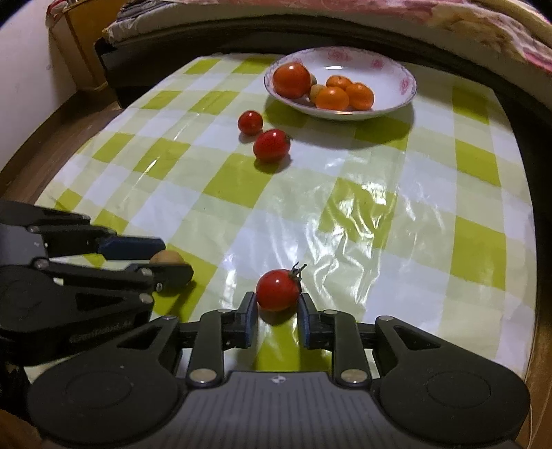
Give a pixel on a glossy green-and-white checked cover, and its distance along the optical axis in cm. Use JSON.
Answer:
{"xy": [379, 214], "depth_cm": 19.2}

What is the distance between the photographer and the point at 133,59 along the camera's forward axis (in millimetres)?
524

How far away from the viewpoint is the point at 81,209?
0.238 metres

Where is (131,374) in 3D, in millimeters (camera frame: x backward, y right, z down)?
(-51, -37, 34)

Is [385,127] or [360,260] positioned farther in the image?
[385,127]

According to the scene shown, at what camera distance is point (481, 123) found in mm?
222

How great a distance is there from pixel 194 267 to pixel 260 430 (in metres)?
0.164

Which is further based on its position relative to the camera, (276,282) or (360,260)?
(360,260)

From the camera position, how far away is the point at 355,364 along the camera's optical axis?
2.42 inches

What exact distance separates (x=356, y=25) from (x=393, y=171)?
258 millimetres

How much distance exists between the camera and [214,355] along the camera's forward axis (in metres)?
0.066

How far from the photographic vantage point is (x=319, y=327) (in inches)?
3.84

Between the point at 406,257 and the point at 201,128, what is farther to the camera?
the point at 201,128

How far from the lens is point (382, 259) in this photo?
174 mm

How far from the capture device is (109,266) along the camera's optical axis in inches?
7.79

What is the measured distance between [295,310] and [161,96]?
1.266 ft

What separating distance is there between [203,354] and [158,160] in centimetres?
25.4

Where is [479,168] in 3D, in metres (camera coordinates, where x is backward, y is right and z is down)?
(-0.198, 0.206, -0.074)
